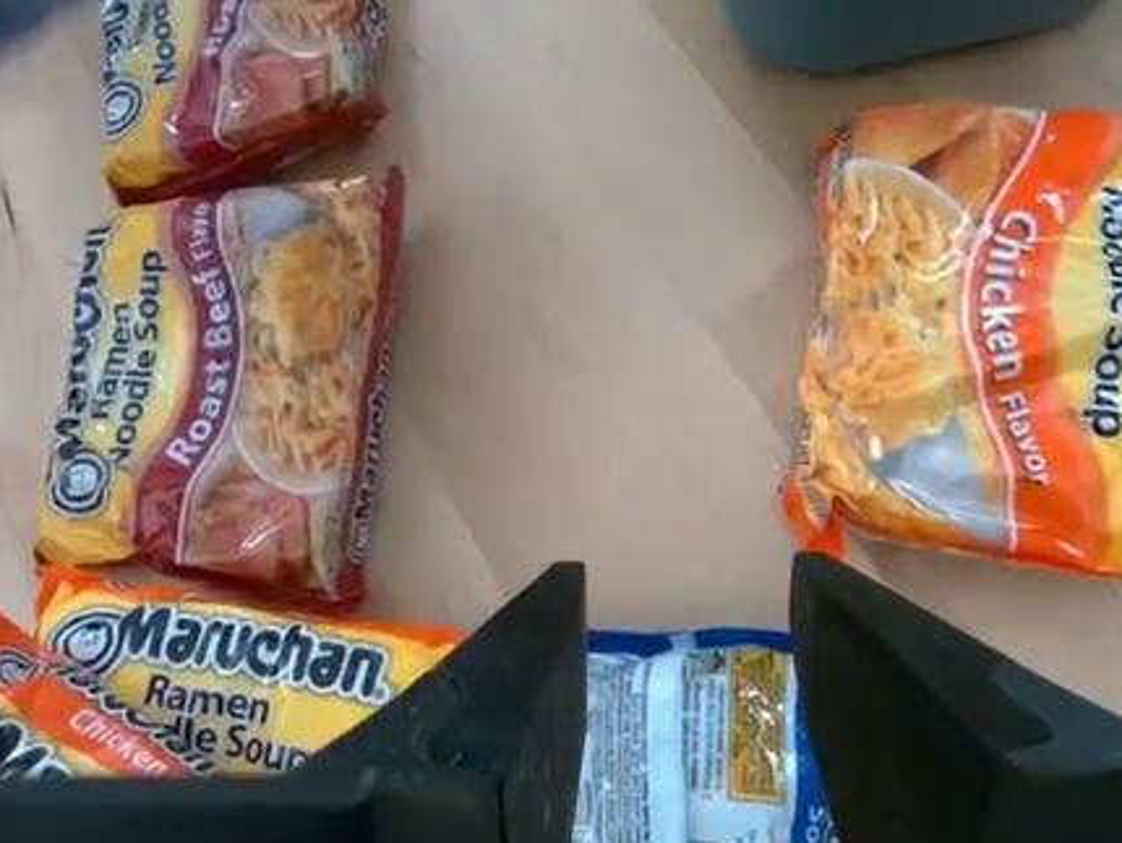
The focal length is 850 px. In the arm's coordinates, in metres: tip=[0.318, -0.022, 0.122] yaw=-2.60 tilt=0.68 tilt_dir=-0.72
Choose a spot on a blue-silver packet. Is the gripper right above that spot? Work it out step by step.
Blue-silver packet: at (684, 755)
Going straight down, the gripper lands at: (743, 663)
Gap right in the image ≈ -0.014 m
Gap up in the image ≈ -0.022 m
Image right, in the arm's axes = (cos(yaw), sin(yaw)) = (cos(-2.60), sin(-2.60)) = (-0.857, -0.516)
Image up, in the arm's axes = (-sin(yaw), cos(yaw)) = (0.516, -0.857)
Move = gap right * image right + gap up * image up = -0.014 * (-0.857, -0.516) + (-0.022) * (0.516, -0.857) = (0.001, 0.026) m
Target = tip + move = (0.318, -0.022) + (0.001, 0.026) = (0.319, 0.004) m
Length of the move = sqrt(0.001^2 + 0.026^2) = 0.026 m
Lined up (within 0.02 m)? 0.026 >= 0.02, so no
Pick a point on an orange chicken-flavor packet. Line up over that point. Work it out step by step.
Orange chicken-flavor packet: at (1029, 337)
Going straight down, the gripper lands at: (743, 663)
Gap right in the image ≈ 0.073 m
Gap up in the image ≈ 0.075 m
Image right, in the arm's axes = (cos(yaw), sin(yaw)) = (cos(-2.60), sin(-2.60)) = (-0.857, -0.516)
Image up, in the arm's axes = (-sin(yaw), cos(yaw)) = (0.516, -0.857)
Move = gap right * image right + gap up * image up = 0.073 * (-0.857, -0.516) + 0.075 * (0.516, -0.857) = (-0.024, -0.102) m
Target = tip + move = (0.318, -0.022) + (-0.024, -0.102) = (0.294, -0.124) m
Length of the move = sqrt((-0.024)^2 + (-0.102)^2) = 0.105 m
Lined up to begin with (within 0.02 m)? 0.105 >= 0.02, so no
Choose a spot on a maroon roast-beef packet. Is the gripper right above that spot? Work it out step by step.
Maroon roast-beef packet: at (236, 390)
Going straight down, the gripper lands at: (743, 663)
Gap right in the image ≈ -0.142 m
Gap up in the image ≈ 0.078 m
Image right, in the arm's axes = (cos(yaw), sin(yaw)) = (cos(-2.60), sin(-2.60)) = (-0.857, -0.516)
Image up, in the arm's axes = (-sin(yaw), cos(yaw)) = (0.516, -0.857)
Move = gap right * image right + gap up * image up = -0.142 * (-0.857, -0.516) + 0.078 * (0.516, -0.857) = (0.162, 0.006) m
Target = tip + move = (0.318, -0.022) + (0.162, 0.006) = (0.480, -0.016) m
Length of the move = sqrt(0.162^2 + 0.006^2) = 0.162 m
Lined up (within 0.02 m)? 0.162 >= 0.02, so no
